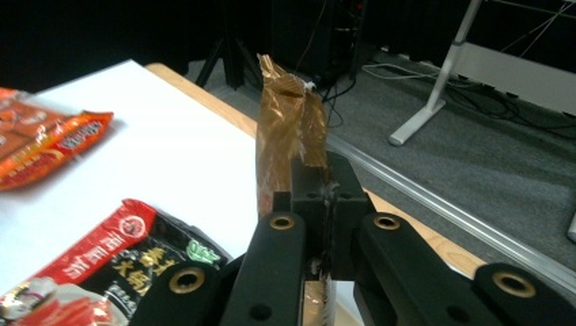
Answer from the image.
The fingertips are 237 mm off the table.
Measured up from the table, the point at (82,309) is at 33 mm.
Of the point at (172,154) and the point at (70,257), the point at (70,257) is higher.
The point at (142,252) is 16 mm above the table.
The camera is 322 mm above the table.
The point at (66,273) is 23 mm above the table.
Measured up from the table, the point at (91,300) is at 31 mm.
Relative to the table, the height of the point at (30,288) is 29 mm.
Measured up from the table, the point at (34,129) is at 18 mm.
